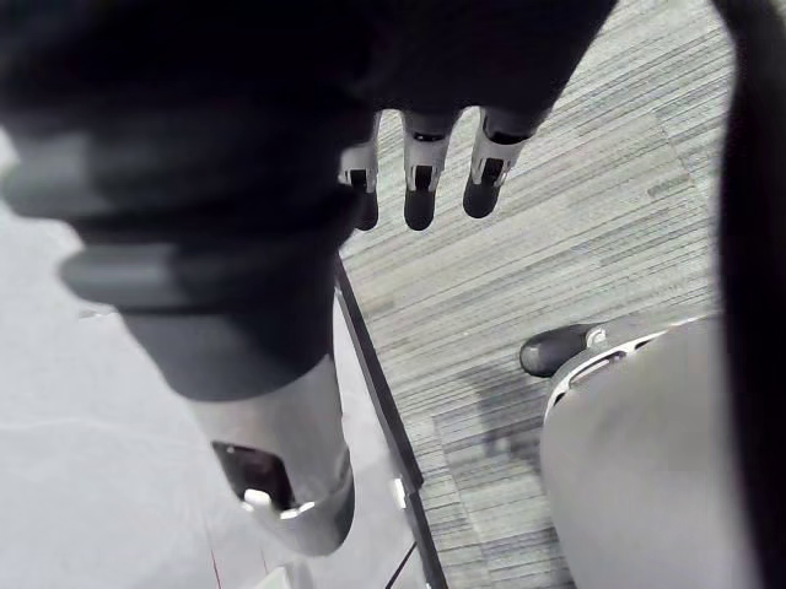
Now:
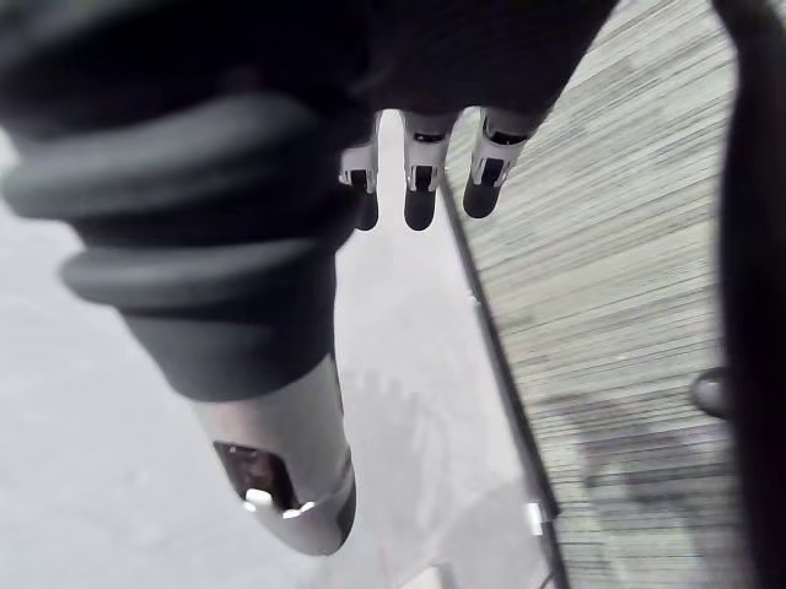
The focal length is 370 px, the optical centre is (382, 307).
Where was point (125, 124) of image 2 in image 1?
on the gripper
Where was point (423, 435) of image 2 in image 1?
hidden
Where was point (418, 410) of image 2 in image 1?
hidden
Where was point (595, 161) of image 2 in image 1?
hidden
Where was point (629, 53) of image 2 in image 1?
hidden
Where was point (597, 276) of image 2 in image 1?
[445, 262]
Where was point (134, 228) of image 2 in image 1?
on the gripper
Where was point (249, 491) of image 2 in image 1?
on the gripper
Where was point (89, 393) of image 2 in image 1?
out of view
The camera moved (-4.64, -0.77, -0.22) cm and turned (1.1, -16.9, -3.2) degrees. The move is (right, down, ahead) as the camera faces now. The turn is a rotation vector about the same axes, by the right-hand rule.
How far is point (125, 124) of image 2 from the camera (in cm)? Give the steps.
In image 1: it moves with the camera, so can't triangulate
Depth ≈ 4.0 cm
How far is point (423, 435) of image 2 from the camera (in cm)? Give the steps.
In image 1: hidden, so can't triangulate
Depth ≈ 48.7 cm
